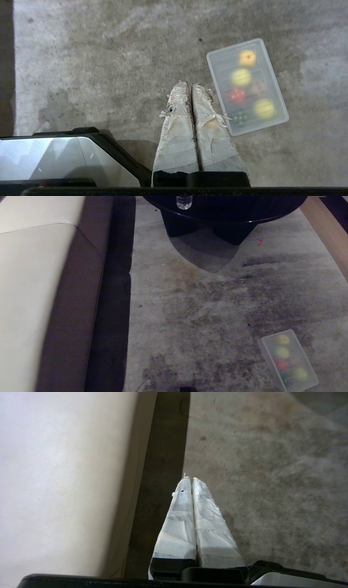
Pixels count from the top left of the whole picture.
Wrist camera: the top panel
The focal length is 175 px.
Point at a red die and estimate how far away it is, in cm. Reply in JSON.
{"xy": [237, 95], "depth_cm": 56.7}
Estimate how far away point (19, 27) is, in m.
0.697
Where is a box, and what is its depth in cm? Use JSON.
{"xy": [214, 70], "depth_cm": 56.2}
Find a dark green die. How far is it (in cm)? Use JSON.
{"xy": [240, 117], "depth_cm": 56.1}
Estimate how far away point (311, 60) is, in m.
0.617
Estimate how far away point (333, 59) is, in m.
0.616
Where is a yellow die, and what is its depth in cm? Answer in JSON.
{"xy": [247, 58], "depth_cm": 56.6}
